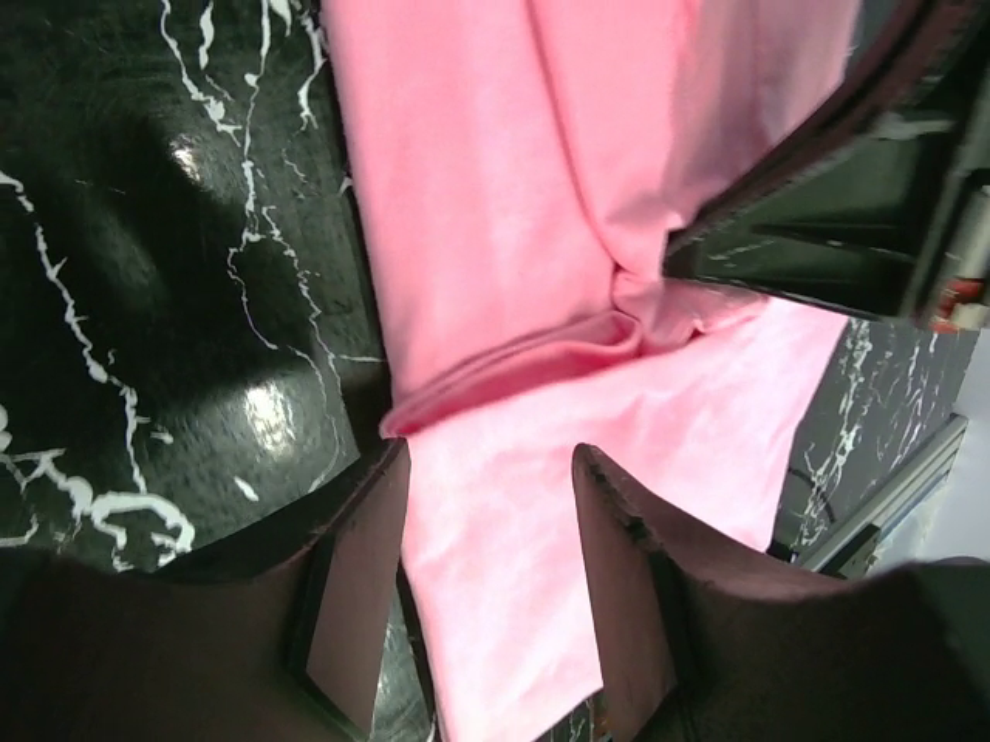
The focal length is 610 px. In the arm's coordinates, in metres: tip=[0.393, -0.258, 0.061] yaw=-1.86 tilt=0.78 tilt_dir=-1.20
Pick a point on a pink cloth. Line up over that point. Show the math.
Pink cloth: pixel (534, 139)
Going straight down, the gripper lands at: (405, 395)
Offset right in the image ≈ 0.046 m
Offset up in the image ≈ 0.070 m
Image right, in the arm's axes = (cos(yaw), sin(yaw)) = (cos(-1.86), sin(-1.86)) = (-0.285, -0.958)
Image up, in the arm's axes = (-sin(yaw), cos(yaw)) = (0.958, -0.285)
Move = offset right × image right + offset up × image up = 0.046 × (-0.285, -0.958) + 0.070 × (0.958, -0.285) = (0.054, -0.064) m
New position = tip + move = (0.393, -0.258) + (0.054, -0.064) = (0.447, -0.322) m
Length of the move = √(0.054² + (-0.064)²) = 0.084 m
Lined up already (within 0.02 m)? 0.084 ≥ 0.02, so no
